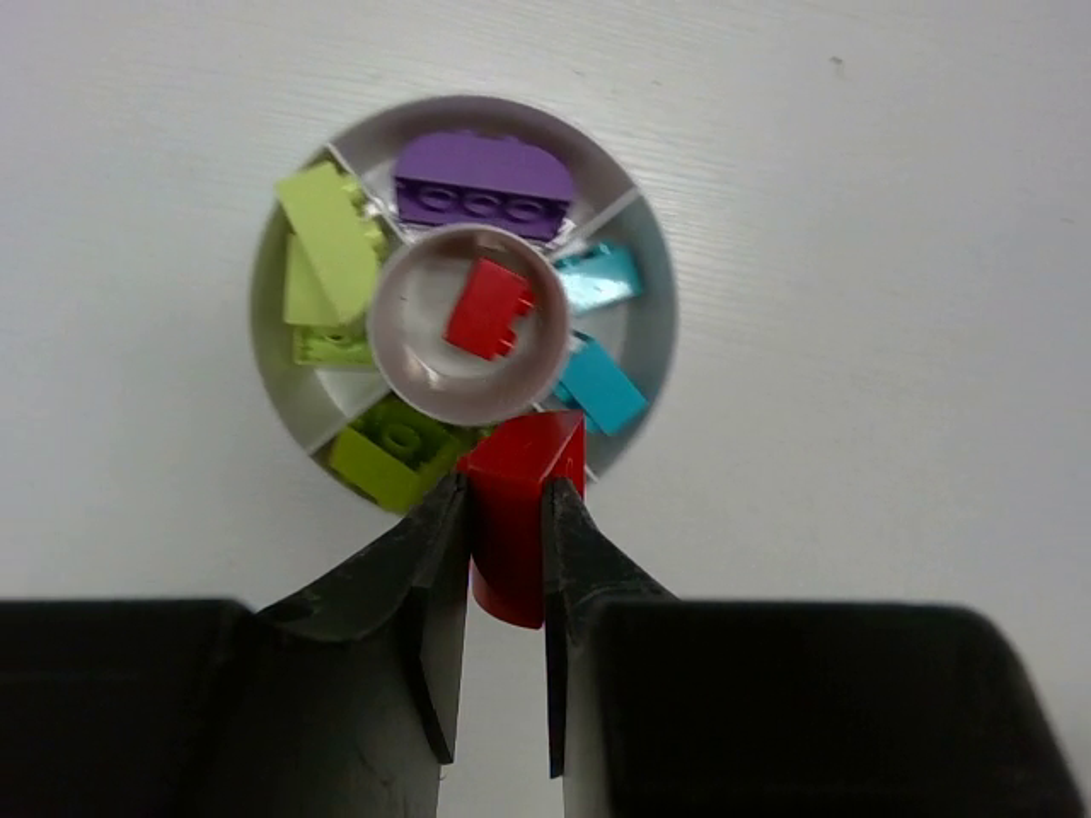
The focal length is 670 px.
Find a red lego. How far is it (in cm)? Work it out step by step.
Location: (498, 297)
Opposite edges: (472, 353), (509, 269)
Apparent size = sqrt((509 - 472)^2 + (353 - 269)^2) = 92 px
Actual size ≈ 3.0 cm
Distance = focal length * actual size / apparent size = 670 * 3.0 / 92 = 21.8 cm
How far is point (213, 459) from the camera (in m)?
0.321
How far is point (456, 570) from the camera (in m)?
0.110
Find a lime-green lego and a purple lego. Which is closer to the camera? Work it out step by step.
Lime-green lego: at (334, 237), depth ≈ 20.3 cm
Purple lego: at (456, 178), depth ≈ 22.7 cm
Comparison: 20.3 < 22.7
Answer: lime-green lego
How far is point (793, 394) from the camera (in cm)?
34.7
